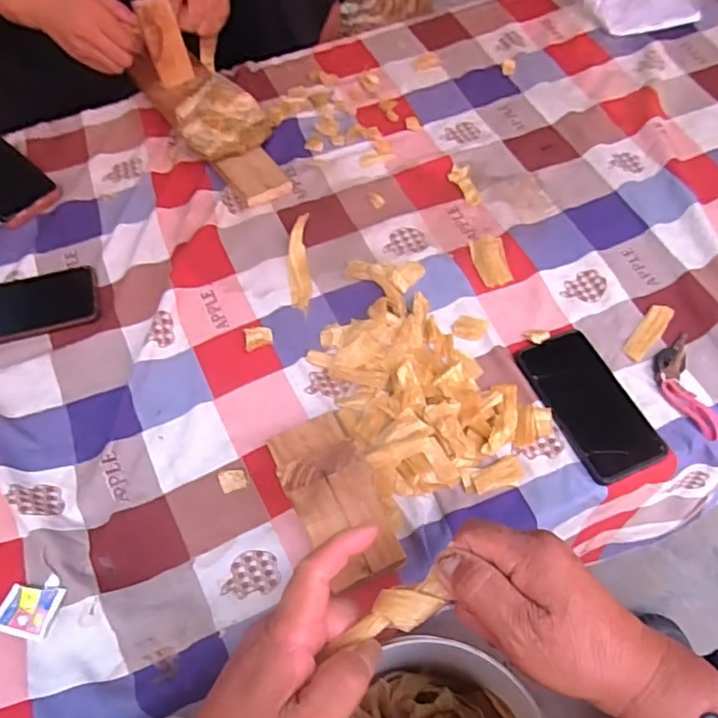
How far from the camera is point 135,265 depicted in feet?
2.309

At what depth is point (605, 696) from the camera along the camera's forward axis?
24.4cm

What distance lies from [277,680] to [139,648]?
249 mm

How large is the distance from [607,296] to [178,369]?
458 millimetres

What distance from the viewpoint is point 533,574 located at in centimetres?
27.0

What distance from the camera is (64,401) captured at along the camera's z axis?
610mm

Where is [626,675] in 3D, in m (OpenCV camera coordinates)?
(0.130, 0.153, 0.244)

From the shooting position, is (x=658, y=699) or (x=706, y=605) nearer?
(x=658, y=699)

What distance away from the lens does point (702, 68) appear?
0.822 meters

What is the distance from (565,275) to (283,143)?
39.7cm

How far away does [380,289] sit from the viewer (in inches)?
25.40

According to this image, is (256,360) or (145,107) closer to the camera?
(256,360)

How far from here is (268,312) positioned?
654 millimetres

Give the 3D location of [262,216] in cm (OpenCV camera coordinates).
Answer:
(-11.1, -15.8, 73.0)

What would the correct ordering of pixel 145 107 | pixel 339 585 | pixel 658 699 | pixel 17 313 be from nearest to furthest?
pixel 658 699
pixel 339 585
pixel 17 313
pixel 145 107

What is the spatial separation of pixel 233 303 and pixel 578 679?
20.78 inches

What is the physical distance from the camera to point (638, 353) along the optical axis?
22.47 inches

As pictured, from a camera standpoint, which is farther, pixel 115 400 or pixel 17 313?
pixel 17 313

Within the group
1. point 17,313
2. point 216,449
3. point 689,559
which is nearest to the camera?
point 216,449

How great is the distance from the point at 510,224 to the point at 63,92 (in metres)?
0.682

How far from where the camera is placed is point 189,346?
633 mm

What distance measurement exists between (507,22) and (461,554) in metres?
0.858

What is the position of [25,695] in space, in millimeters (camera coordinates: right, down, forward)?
(-265, 269, 436)
